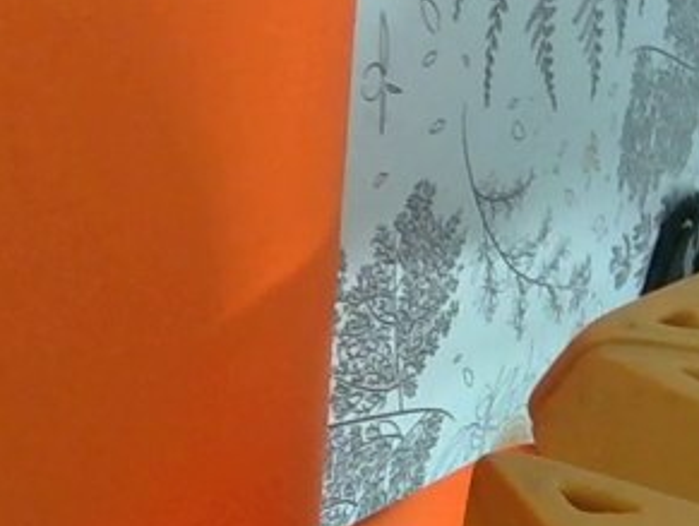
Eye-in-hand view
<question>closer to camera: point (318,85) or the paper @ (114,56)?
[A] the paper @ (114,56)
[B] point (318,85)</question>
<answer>[A]</answer>
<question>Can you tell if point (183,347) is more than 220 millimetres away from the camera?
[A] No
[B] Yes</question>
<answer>[A]</answer>
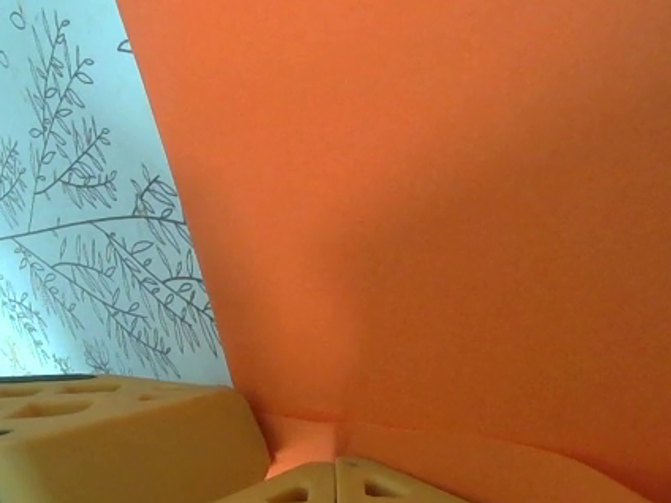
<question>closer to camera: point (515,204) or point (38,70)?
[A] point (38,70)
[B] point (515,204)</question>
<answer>[B]</answer>
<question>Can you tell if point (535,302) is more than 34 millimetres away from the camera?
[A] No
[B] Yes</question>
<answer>[B]</answer>
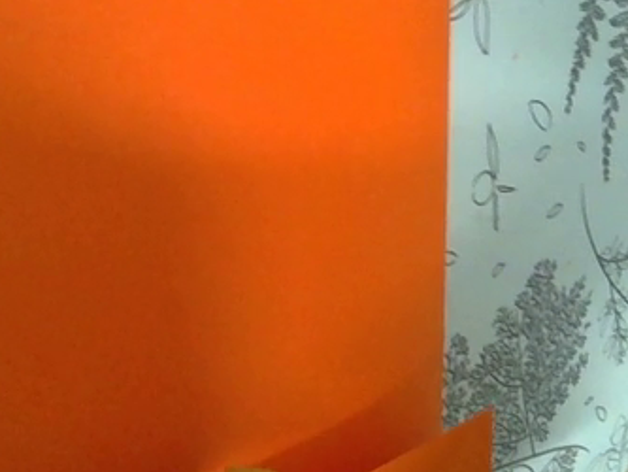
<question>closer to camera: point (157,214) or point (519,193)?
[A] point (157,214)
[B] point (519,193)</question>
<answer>[A]</answer>
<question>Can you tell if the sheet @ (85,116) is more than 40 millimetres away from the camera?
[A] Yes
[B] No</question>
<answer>[A]</answer>
